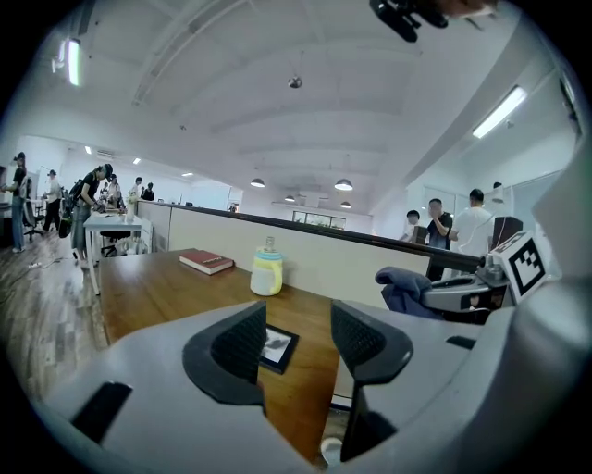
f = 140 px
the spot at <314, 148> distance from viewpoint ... 3.9 m.
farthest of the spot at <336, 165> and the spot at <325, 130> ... The spot at <336, 165>.
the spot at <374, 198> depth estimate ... 4.9 m.
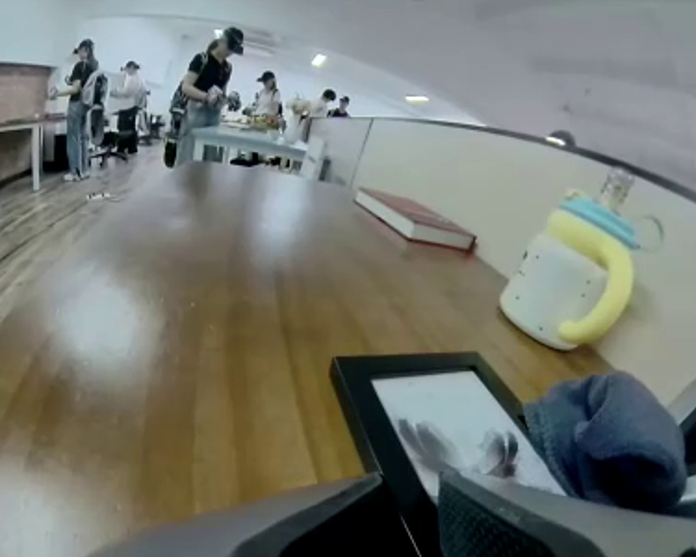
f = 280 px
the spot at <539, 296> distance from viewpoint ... 0.3 m.
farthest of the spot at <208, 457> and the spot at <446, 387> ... The spot at <446, 387>.
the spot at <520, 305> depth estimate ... 0.3 m.
